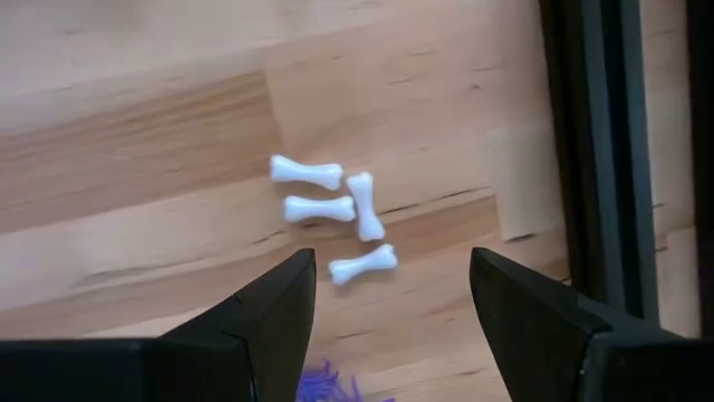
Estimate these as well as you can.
The lateral shift required before the jaws line up with the black frame rail located at <591, 27> is 6.3 cm right.
Expressed in the hand's own frame, the displacement to the white bone located at <324, 174> is 2.5 cm left, 1.8 cm up and 3.1 cm forward.
The gripper's remaining advance to be level with the black frame rail located at <591, 27> is 3.2 cm.
As shown by the wrist cam, the gripper reaches the black frame rail located at <591, 27> in aim by moving up.
